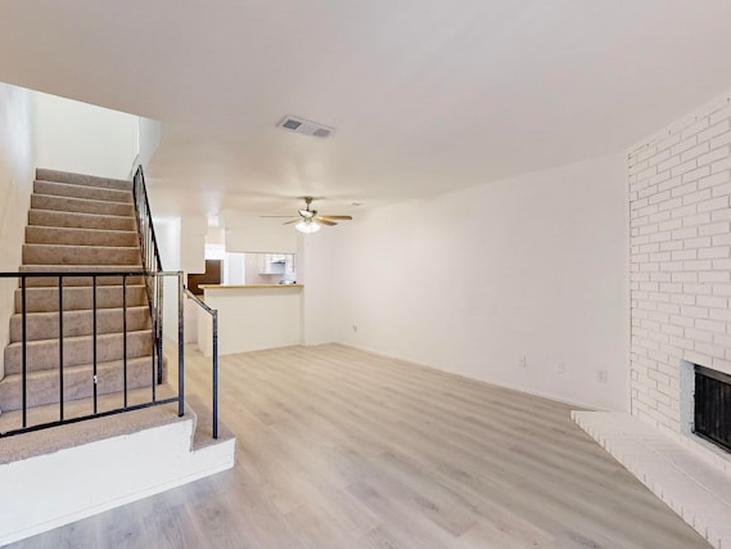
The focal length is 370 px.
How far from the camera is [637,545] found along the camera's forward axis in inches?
68.9

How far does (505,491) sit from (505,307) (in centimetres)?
238

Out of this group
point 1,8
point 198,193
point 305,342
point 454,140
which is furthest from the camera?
point 305,342

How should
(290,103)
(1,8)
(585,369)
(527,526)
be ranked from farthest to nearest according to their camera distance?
(585,369) > (290,103) > (527,526) > (1,8)

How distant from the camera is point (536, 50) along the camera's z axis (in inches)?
70.3

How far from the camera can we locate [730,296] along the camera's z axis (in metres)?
2.28

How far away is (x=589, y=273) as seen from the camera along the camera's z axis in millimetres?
3545

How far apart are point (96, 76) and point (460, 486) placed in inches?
123

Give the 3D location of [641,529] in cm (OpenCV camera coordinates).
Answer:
(138, 127, 186)

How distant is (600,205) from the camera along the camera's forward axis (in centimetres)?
345

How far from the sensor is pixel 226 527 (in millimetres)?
1899

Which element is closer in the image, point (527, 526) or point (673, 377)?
point (527, 526)

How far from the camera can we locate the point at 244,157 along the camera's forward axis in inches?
134

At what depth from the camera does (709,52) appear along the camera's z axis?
1843 millimetres

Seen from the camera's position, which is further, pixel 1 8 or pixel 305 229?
pixel 305 229

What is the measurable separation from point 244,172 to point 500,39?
113 inches

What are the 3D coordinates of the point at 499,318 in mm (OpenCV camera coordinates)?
(1546, 505, 4308)

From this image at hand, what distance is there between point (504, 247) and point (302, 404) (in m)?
2.78

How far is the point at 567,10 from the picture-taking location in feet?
5.01

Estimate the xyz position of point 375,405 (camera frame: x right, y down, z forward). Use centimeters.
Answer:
(10, 128, 365)

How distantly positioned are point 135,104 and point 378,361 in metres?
4.18

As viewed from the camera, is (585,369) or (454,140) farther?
(585,369)

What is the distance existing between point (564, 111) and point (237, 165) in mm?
2808
